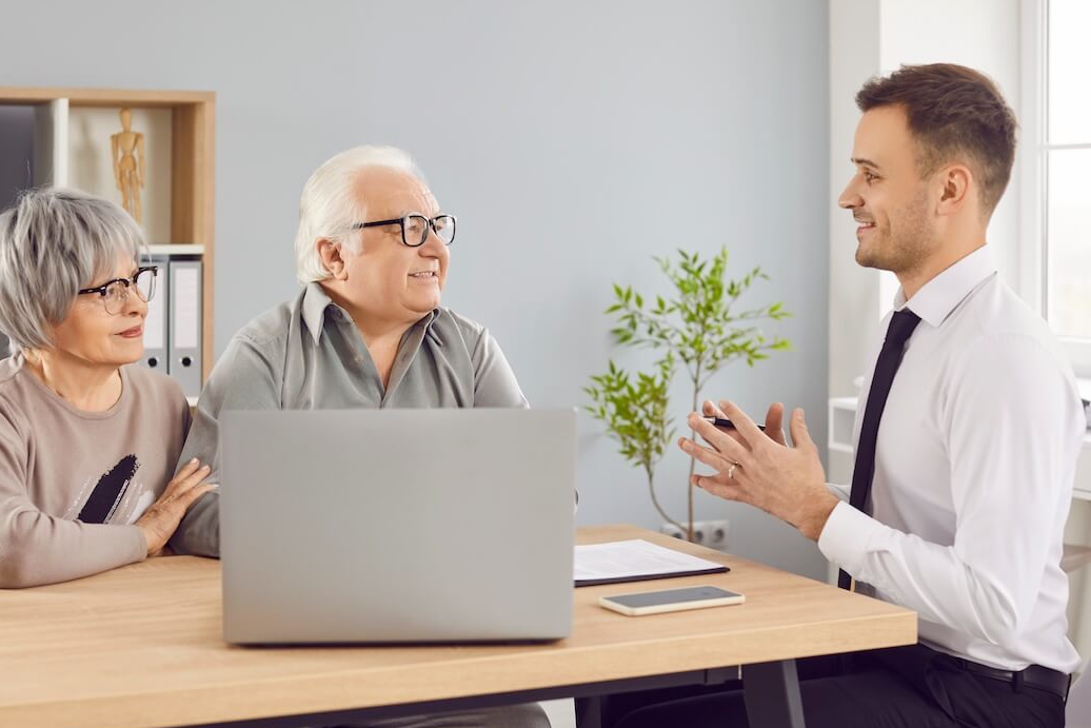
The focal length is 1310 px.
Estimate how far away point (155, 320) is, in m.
3.20
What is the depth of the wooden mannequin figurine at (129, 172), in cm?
328.3
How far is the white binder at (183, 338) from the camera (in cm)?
322.3
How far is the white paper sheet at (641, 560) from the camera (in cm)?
172.0
